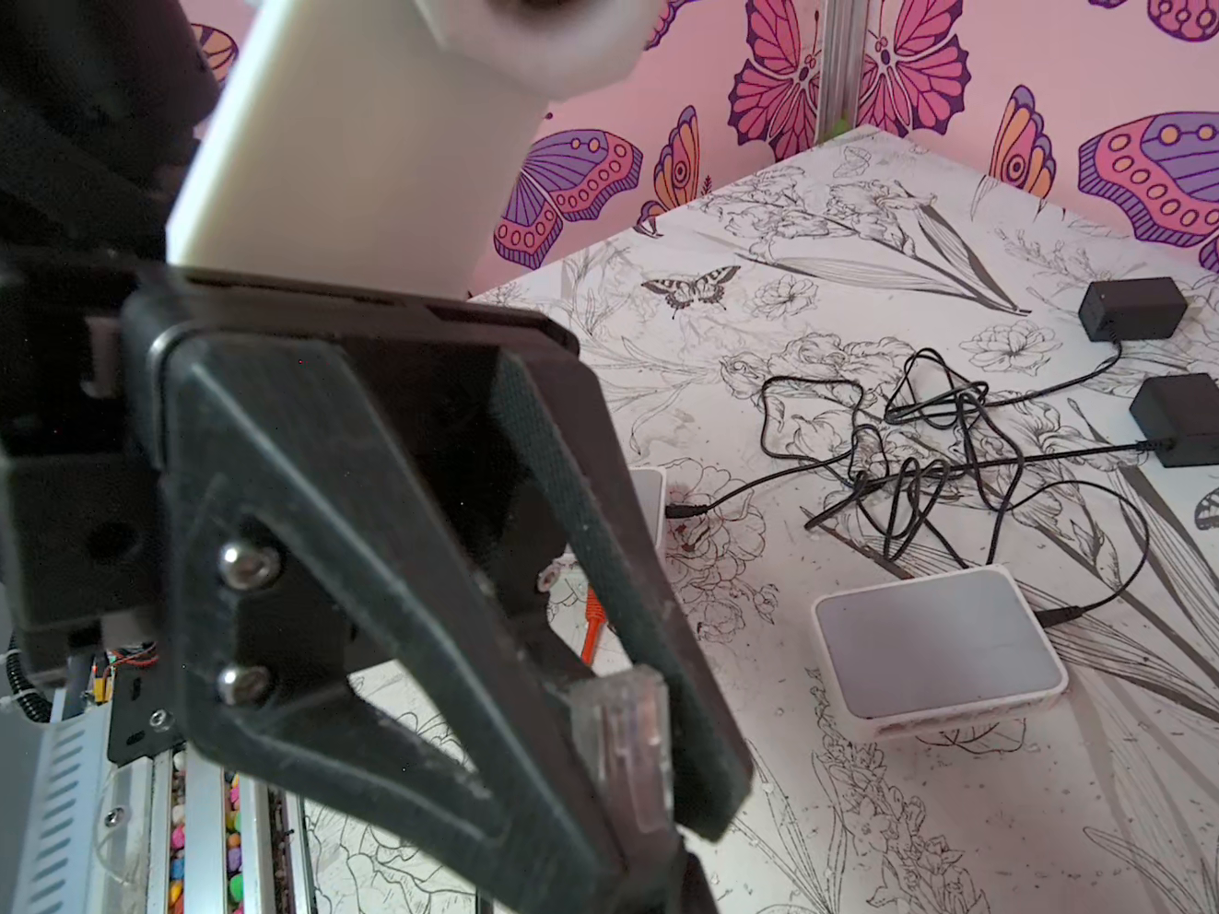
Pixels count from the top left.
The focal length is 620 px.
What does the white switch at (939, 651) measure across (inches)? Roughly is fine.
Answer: 3 in
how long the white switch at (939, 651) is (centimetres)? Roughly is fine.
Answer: 11 cm
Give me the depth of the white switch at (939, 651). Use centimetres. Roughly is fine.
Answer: 30 cm
